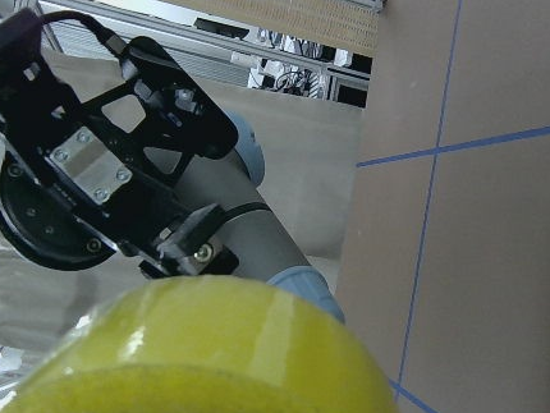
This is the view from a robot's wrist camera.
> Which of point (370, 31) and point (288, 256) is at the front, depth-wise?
Point (288, 256)
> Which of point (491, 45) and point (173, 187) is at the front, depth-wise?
Point (173, 187)
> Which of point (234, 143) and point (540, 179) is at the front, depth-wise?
Point (234, 143)
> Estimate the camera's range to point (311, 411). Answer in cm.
10.7 cm
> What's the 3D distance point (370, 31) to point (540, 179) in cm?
124.8 cm
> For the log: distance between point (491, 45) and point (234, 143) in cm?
61.7 cm
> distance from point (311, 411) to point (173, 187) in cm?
30.5 cm
